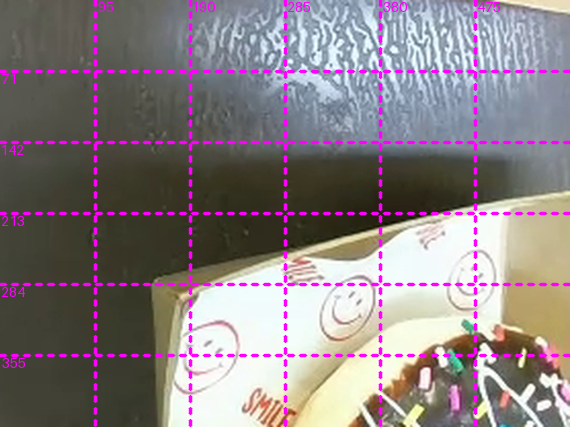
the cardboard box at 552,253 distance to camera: 205 millimetres.
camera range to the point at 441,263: 198 millimetres.
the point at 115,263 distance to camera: 208 millimetres.
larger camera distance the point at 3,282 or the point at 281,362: The point at 3,282.
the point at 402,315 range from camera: 194 millimetres.
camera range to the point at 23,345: 211 millimetres.
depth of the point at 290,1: 196 millimetres.
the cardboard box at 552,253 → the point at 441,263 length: 36 millimetres.
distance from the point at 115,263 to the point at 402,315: 82 millimetres.
